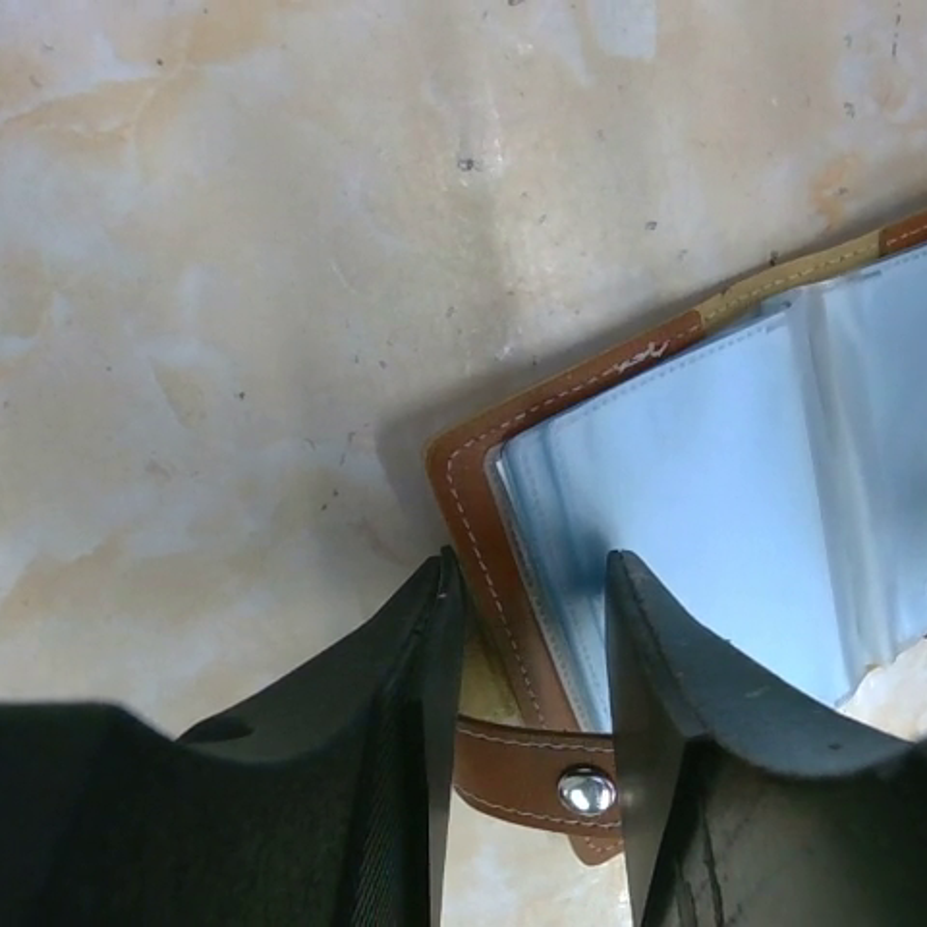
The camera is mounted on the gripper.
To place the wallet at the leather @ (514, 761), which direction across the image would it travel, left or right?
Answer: left
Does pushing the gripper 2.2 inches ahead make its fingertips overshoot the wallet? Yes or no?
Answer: yes
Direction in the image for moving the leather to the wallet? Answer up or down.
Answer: up
